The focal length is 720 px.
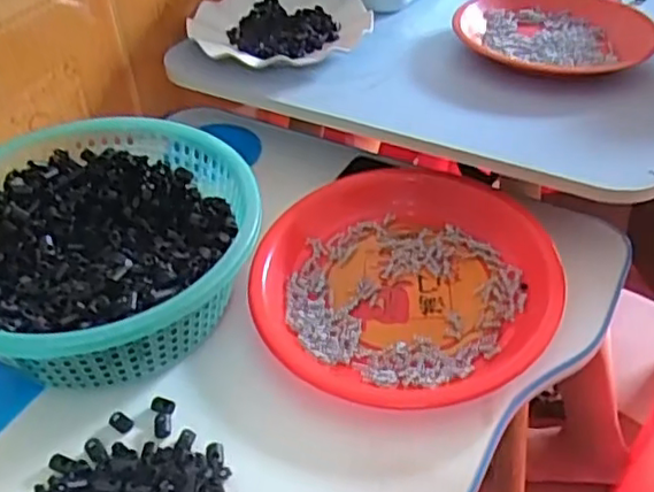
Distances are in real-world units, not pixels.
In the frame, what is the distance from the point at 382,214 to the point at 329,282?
0.09 m

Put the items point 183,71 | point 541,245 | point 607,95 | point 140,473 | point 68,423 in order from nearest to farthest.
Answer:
point 140,473 < point 68,423 < point 541,245 < point 607,95 < point 183,71

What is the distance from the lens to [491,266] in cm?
57.0

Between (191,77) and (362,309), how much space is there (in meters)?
0.33

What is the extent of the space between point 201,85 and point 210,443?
0.39 metres

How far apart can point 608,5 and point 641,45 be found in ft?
0.25

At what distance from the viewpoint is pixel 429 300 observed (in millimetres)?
551

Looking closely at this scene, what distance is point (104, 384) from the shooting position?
0.50 metres

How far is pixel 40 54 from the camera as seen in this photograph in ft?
2.13

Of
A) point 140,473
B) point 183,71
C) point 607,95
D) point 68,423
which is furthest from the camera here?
point 183,71

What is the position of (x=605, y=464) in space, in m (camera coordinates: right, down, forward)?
(0.436, 0.343, 1.128)

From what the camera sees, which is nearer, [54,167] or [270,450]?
[270,450]

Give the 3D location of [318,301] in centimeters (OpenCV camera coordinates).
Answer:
(-0.6, 4.3, 55.8)

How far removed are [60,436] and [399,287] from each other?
0.26m

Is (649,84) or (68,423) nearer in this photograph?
(68,423)

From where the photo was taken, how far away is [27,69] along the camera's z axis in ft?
2.10

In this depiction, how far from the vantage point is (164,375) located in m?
0.51

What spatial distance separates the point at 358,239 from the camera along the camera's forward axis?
605mm

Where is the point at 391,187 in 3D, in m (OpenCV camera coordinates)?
(0.056, -0.051, 0.627)

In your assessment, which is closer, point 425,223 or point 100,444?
point 100,444

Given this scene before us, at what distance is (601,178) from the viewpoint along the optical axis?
719 mm

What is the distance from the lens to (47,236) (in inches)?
22.45

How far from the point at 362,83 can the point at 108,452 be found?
0.41 meters
